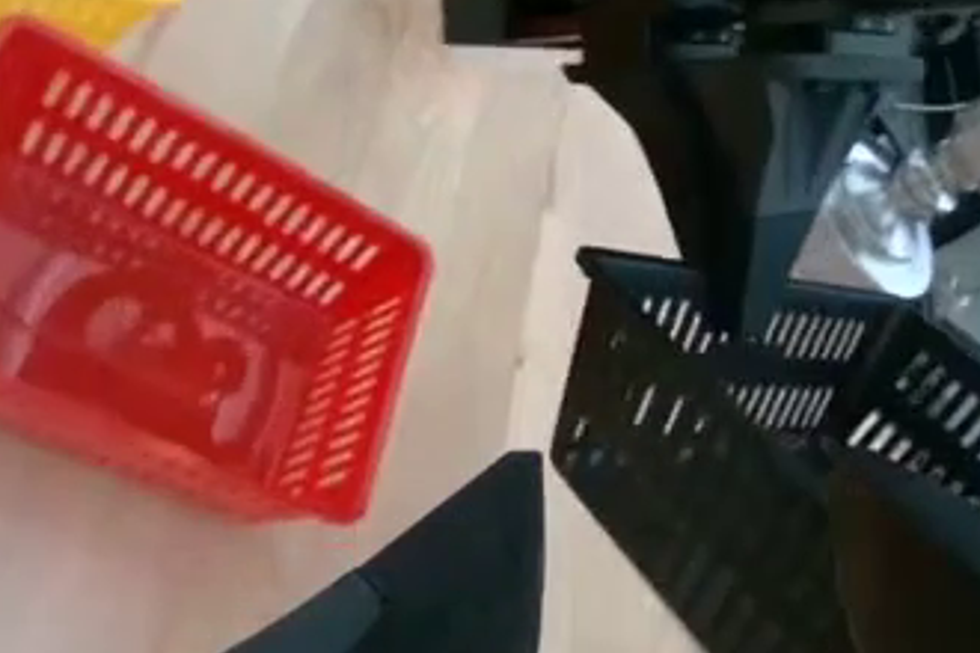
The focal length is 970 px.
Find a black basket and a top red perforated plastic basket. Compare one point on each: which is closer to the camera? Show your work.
Black basket: at (699, 411), depth ≈ 18.1 cm
Top red perforated plastic basket: at (93, 271), depth ≈ 32.6 cm
Depths: 18.1 < 32.6
Closer to the camera: black basket
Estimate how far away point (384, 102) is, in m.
0.445
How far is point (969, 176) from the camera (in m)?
0.587
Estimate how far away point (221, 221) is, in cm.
34.2
